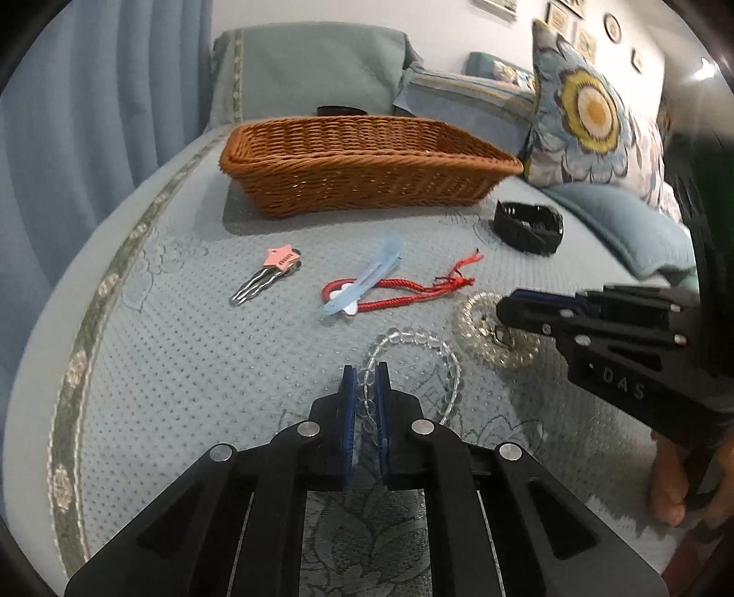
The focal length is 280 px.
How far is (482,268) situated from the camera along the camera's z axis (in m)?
0.199

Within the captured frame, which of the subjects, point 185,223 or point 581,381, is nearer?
point 581,381

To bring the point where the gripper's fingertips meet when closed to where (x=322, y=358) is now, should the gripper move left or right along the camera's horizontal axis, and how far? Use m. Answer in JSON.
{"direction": "left", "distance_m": 0.022}

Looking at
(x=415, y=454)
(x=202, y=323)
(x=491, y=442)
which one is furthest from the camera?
(x=202, y=323)

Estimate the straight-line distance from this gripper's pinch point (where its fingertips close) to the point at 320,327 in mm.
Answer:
39

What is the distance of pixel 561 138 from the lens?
1.206 feet

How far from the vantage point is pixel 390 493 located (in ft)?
0.309

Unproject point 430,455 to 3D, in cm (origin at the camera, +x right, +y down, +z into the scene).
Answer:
(1.7, 4.1, 6.8)

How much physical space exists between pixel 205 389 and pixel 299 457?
0.078 metres

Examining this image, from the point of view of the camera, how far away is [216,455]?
2.40 inches

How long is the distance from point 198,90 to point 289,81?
1.242ft

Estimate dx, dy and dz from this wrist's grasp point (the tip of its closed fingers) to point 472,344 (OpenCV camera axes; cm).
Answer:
(5.9, -1.2, 1.9)

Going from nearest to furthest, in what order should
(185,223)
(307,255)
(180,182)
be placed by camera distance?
(307,255) → (185,223) → (180,182)

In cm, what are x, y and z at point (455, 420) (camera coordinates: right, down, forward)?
(4.1, 5.4, 11.8)

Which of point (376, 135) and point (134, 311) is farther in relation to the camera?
point (376, 135)

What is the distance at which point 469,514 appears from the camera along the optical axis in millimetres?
45

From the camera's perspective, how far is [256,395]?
0.119m

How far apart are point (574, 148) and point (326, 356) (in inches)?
22.46

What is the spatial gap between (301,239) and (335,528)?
0.187m

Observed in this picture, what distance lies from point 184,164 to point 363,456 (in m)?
0.529

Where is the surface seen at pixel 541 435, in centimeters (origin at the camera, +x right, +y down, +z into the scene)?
(8.8, 6.6, 11.2)

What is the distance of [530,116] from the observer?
16.79 inches

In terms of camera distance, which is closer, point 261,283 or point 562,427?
point 562,427

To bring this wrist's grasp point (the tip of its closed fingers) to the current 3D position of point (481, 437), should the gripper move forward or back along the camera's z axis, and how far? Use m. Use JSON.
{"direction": "back", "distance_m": 0.018}

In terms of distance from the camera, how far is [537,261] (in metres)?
0.218

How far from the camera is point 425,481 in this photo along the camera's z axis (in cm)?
6.5

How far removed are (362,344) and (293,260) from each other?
0.235 ft
